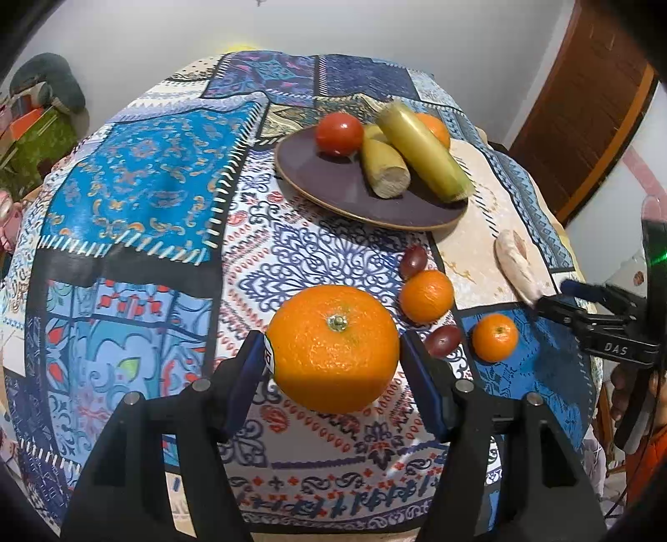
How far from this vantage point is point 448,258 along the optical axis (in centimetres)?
20.3

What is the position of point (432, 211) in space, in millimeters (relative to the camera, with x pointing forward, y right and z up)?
(215, 89, 52)

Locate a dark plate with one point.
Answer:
(334,196)

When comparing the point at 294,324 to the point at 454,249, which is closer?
the point at 294,324

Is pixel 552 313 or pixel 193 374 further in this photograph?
pixel 552 313

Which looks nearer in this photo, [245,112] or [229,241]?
[229,241]

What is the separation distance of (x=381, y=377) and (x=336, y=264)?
103 millimetres

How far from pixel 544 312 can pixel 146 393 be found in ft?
0.965

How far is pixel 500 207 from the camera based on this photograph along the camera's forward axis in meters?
0.267

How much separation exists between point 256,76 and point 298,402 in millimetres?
482

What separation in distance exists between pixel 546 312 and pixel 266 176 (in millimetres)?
271

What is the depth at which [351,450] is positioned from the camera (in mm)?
112

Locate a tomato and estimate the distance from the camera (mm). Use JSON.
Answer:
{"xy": [339, 134], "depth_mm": 225}

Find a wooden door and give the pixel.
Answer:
(584, 125)

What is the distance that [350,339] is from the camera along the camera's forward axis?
0.096m

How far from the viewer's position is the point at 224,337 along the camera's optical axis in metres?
0.143

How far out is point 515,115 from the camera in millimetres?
1449

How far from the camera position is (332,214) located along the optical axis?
0.207 metres

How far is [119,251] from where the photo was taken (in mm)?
142

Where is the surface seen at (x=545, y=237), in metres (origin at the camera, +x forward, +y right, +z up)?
(0.262, 0.290, 0.044)
